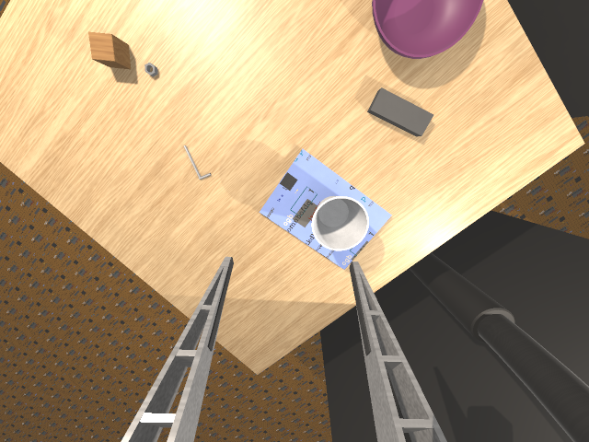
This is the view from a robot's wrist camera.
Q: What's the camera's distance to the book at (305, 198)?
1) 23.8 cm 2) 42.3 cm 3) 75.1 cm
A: 2
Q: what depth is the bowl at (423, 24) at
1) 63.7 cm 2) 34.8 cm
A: 2
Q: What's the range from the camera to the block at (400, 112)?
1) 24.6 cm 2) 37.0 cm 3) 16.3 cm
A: 2
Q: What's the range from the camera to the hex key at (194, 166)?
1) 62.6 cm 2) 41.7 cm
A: 2
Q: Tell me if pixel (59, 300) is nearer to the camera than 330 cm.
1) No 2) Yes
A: 2
